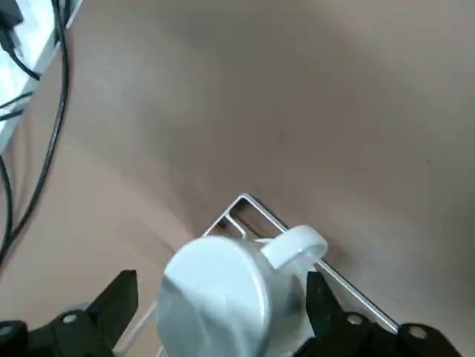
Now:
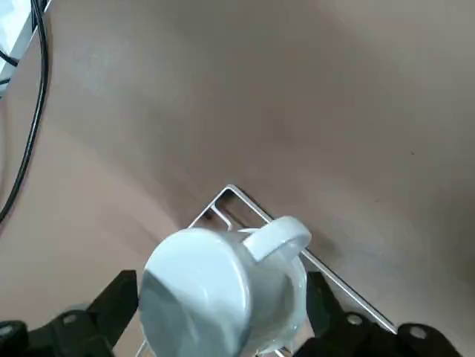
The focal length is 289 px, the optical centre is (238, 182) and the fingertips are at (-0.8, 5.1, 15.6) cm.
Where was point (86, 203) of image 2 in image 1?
[102, 213]
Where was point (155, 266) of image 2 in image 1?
[173, 272]
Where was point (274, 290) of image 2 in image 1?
[292, 297]
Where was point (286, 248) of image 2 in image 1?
[303, 257]
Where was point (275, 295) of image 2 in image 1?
[293, 303]
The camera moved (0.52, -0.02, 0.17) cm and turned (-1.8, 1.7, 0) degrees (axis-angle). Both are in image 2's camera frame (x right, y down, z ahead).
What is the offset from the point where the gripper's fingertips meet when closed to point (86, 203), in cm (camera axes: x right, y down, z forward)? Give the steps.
In image 1: (102, 213)
Lens distortion: small
Without the rotation = (102, 213) rotated by (1.8, -1.7, 0) degrees = (92, 204)
Disparity in x = 92 − 86 = 6 px, too small to triangulate
Estimated depth ≈ 29.9 cm
Right of the camera ≈ -15.9 cm
Down from the camera ≈ 2.2 cm
Offset = (right, down, depth) − fingertips = (-15.9, 2.2, 29.9) − (-0.8, 5.1, 15.6) = (-15.1, -2.9, 14.3) cm
Would the fingertips close on that exact spot? no
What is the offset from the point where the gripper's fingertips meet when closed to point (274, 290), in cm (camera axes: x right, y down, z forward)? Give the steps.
In image 1: (292, 297)
Lens distortion: small
Without the rotation = (292, 297) rotated by (1.8, -1.7, 0) degrees = (283, 286)
Disparity in x = 283 − 274 = 9 px, too small to triangulate
Estimated depth ≈ 14.0 cm
Right of the camera = (x − centre x) × depth / focal length = (274 − 238) × 14.0 / 289 = 1.7 cm
Down from the camera = (y − centre y) × depth / focal length = (290 − 182) × 14.0 / 289 = 5.2 cm
Offset = (right, down, depth) − fingertips = (1.7, 5.2, 14.0) − (-0.8, 5.1, 15.6) = (2.5, 0.1, -1.6) cm
Would the fingertips close on that exact spot? maybe
